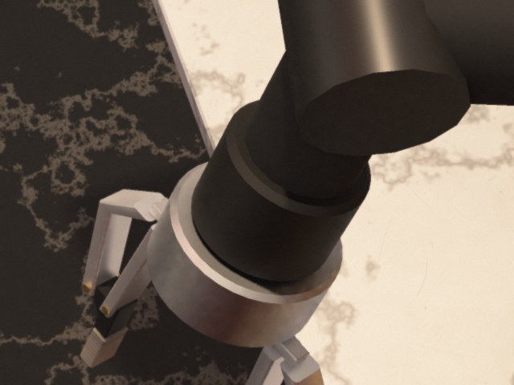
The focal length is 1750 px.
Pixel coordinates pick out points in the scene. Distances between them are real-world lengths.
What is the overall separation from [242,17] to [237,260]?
54.6 centimetres

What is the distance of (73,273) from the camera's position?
6.398 ft

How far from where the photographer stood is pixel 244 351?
191.4 centimetres

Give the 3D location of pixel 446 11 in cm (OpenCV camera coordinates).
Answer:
(7.0, -6.7, 64.8)

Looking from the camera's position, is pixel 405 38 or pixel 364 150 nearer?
pixel 405 38

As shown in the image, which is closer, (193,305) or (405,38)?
(405,38)

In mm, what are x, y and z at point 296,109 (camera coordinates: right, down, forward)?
(15, -31, 658)

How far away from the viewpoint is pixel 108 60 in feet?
6.805

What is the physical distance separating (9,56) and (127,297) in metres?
1.278

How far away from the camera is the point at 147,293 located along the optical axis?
1942mm

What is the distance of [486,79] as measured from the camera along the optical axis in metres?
0.652

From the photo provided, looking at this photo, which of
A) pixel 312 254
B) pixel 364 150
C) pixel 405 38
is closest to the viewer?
pixel 405 38

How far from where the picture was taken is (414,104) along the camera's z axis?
0.657 m

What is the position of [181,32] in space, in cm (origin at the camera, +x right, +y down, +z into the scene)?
(-5.4, -11.4, 124.7)

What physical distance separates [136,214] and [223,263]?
78mm

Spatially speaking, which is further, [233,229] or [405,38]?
[233,229]

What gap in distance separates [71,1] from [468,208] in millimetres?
1020

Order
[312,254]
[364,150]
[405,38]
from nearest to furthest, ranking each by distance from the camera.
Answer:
1. [405,38]
2. [364,150]
3. [312,254]

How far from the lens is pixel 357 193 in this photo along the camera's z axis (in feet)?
2.364

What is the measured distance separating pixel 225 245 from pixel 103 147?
1306mm

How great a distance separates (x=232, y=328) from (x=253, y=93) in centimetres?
49.6

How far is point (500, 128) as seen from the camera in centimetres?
121.9

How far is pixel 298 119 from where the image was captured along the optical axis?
657 mm
